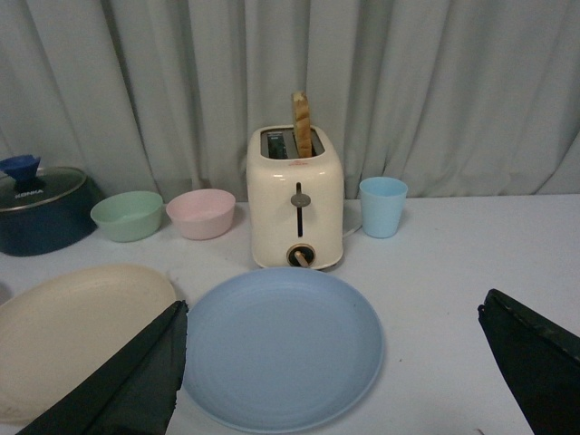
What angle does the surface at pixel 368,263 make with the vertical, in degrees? 90°.
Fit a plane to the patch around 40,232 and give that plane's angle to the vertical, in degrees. 6°.
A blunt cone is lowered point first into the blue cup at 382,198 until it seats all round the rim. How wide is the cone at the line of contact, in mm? 71mm.
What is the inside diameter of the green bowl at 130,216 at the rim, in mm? 103mm.
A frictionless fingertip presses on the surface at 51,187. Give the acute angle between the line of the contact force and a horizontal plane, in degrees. 88°.
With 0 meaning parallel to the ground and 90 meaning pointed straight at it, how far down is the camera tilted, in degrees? 30°.
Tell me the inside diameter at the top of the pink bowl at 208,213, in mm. 103mm.
